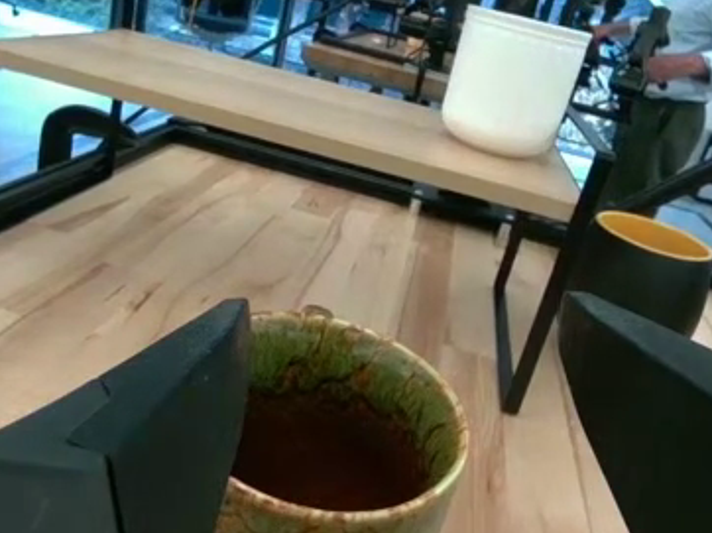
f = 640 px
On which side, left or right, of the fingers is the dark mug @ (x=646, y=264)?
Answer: Right!
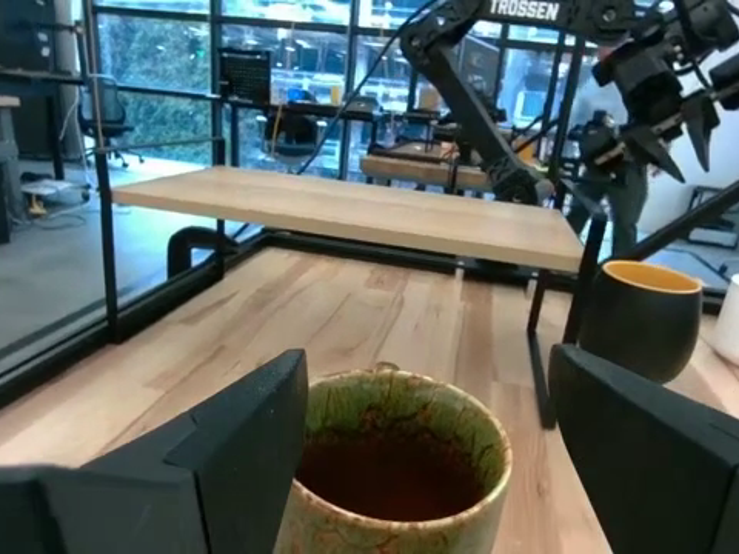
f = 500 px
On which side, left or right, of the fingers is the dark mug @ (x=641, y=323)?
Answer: Right!
